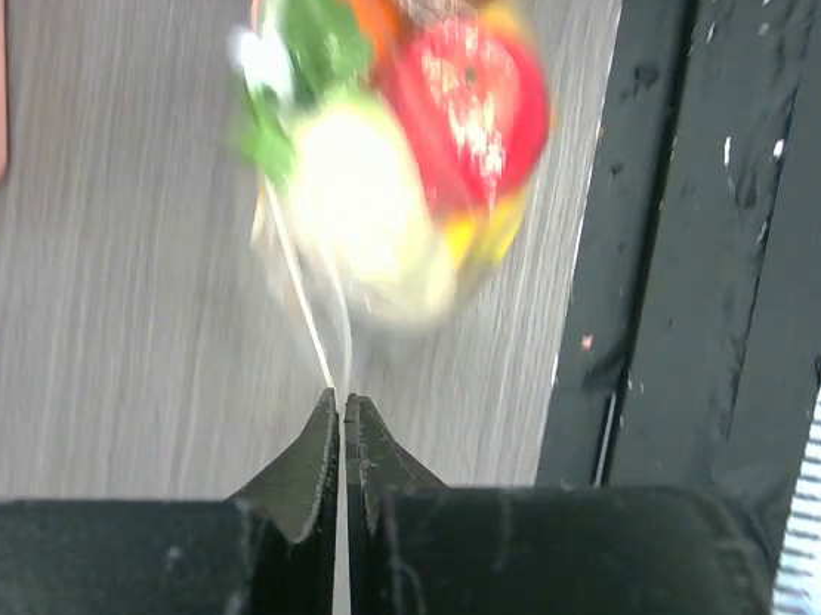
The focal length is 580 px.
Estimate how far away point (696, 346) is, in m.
0.337
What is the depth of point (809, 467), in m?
0.328
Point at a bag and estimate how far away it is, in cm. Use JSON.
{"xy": [394, 129], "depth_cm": 19.3}
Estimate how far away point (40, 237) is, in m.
0.397
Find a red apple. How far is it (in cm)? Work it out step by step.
Position in the image: (466, 87)
Edges: (438, 25), (509, 192)
Size in the image = √((509 − 438)² + (192 − 25)²) = 181 px
True size ≈ 6.8 cm
Distance = focal length × true size ÷ size in the image = 580 × 6.8 ÷ 181 = 21.8 cm
